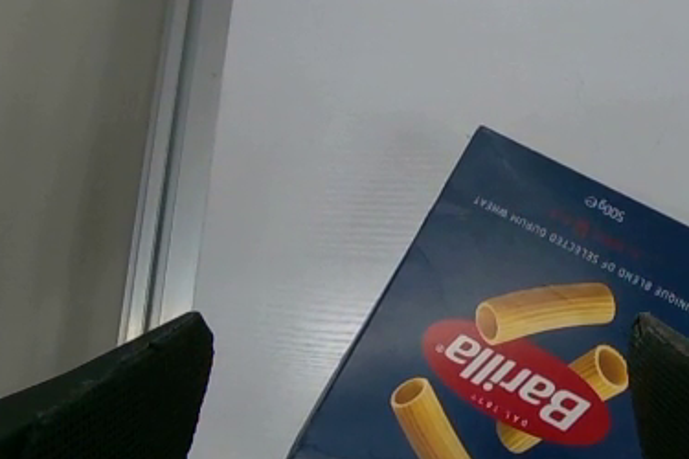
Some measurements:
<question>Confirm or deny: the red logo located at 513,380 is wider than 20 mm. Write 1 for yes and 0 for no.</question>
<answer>1</answer>
